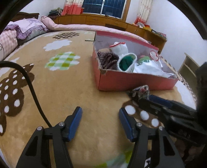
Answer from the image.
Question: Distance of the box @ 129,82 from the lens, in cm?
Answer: About 13.9 centimeters.

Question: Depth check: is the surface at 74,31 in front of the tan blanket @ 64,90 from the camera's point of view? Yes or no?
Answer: No.

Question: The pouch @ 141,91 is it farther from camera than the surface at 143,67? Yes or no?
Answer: No.

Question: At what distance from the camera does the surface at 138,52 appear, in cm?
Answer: About 25.8 centimeters.

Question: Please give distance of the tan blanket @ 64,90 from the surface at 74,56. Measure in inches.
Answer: About 5.8 inches.

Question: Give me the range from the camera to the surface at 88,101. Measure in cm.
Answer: About 12.9 centimeters.

